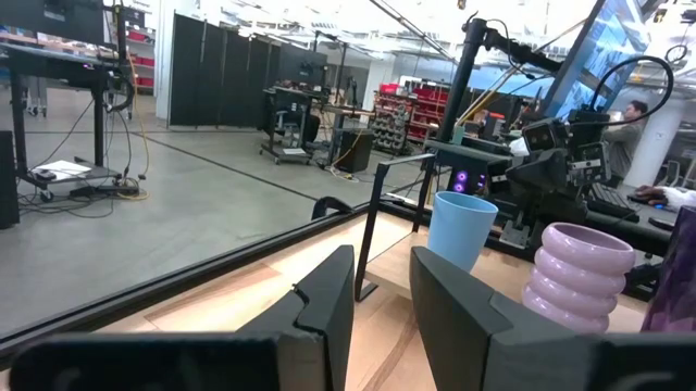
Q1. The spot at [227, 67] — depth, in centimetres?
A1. 462.6 cm.

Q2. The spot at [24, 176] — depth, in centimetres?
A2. 220.5 cm.

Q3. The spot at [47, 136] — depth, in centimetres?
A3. 309.4 cm.

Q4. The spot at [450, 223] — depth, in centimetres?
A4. 43.0 cm.

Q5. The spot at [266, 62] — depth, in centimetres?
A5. 501.1 cm.

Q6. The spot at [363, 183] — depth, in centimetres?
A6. 361.3 cm.

